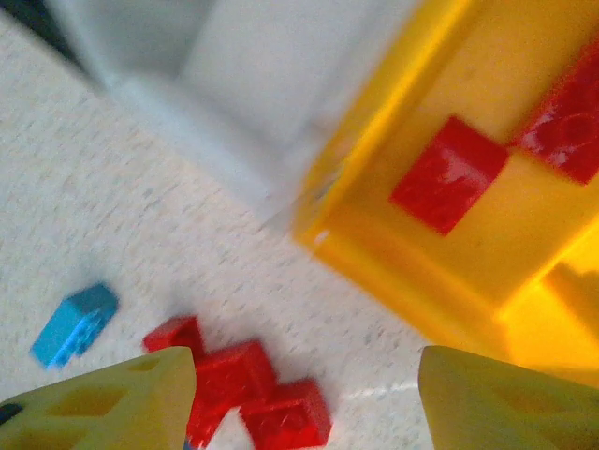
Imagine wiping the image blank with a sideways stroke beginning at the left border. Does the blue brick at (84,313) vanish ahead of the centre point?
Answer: yes
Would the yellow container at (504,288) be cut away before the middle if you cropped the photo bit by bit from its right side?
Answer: yes
